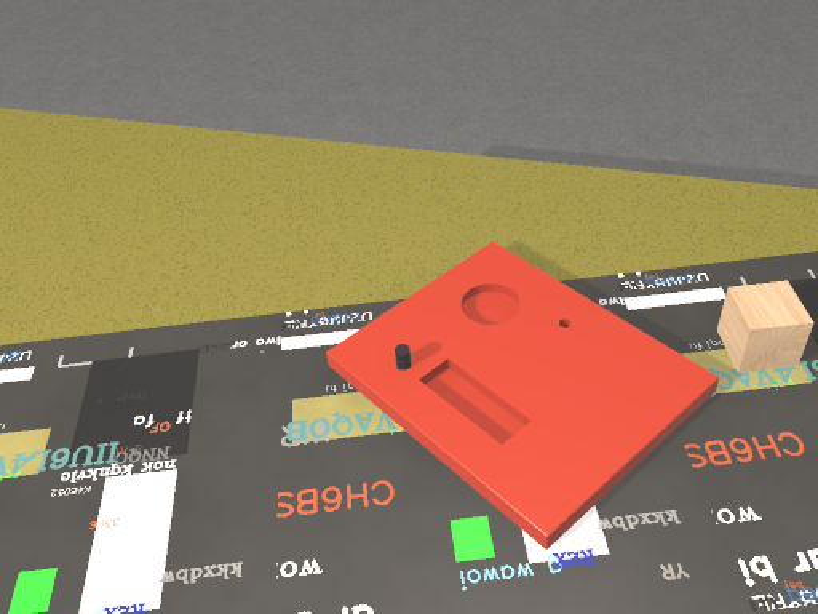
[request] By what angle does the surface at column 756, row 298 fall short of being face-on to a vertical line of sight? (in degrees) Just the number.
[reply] 0
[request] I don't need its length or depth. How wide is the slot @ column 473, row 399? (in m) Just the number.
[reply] 0.021
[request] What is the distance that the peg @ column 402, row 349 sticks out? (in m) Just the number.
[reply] 0.012
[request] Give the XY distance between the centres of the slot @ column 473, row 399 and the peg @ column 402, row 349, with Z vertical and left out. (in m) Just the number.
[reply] 0.044
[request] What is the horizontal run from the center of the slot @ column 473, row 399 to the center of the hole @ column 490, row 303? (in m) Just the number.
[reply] 0.071
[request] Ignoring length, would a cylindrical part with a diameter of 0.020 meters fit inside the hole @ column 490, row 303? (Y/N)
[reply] Y
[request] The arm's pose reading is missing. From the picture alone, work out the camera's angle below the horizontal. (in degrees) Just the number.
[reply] 43
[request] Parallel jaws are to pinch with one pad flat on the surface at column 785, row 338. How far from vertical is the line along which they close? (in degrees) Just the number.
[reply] 90
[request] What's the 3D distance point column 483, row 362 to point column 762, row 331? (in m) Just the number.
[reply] 0.142
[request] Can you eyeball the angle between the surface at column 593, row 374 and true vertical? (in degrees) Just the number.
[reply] 90
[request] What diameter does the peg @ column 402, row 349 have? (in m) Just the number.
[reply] 0.008
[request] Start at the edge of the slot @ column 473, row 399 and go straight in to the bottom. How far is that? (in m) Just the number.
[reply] 0.007
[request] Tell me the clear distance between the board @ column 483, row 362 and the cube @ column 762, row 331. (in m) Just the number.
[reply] 0.019
